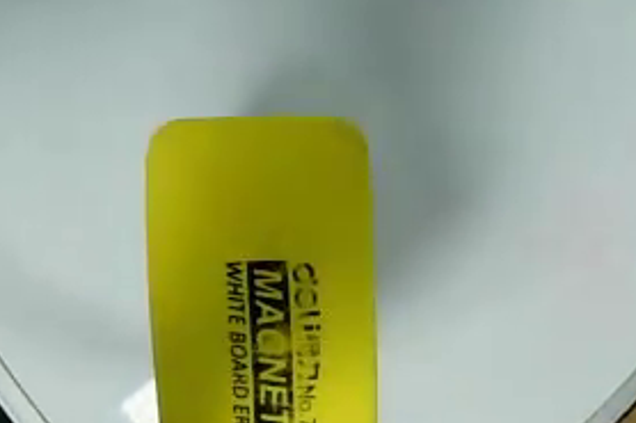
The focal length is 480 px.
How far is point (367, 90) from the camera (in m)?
0.198
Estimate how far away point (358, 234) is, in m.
0.095
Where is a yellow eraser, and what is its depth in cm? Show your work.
Pixel: (261, 250)
Edge pixels: (154, 352), (374, 347)
Size in pixels = √((374 − 154)² + (352 − 347)²) = 220 px
Actual size ≈ 4.3 cm
Depth = focal length × actual size / size in pixels = 480 × 4.3 / 220 = 9.4 cm
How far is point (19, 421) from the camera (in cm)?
20.4
